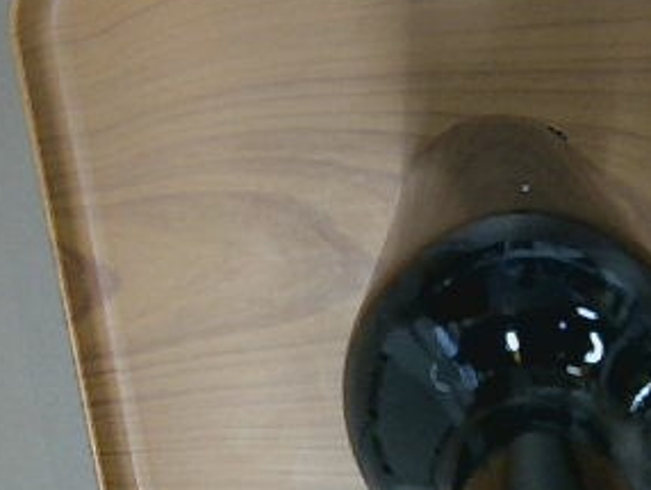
Compute the depth of the spot at (x=306, y=58) in camera coordinates.
[A] 544 mm
[B] 350 mm
-> [B] 350 mm
Compute the depth of the spot at (x=167, y=427) in camera coordinates.
[A] 383 mm
[B] 646 mm
-> [A] 383 mm
Compute the depth of the spot at (x=146, y=137) in camera coordinates.
[A] 363 mm
[B] 743 mm
-> [A] 363 mm
Compute the depth of the spot at (x=83, y=338) in camera coordinates.
[A] 214 mm
[B] 378 mm
[C] 668 mm
-> [B] 378 mm
Compute the depth of the spot at (x=586, y=92) in camera coordinates.
[A] 337 mm
[B] 687 mm
-> [A] 337 mm
Compute the depth of the spot at (x=242, y=144) in camera coordinates.
[A] 359 mm
[B] 210 mm
-> [A] 359 mm
Estimate the distance between the camera and the spot at (x=636, y=87).
[A] 334 mm
[B] 477 mm
-> [A] 334 mm
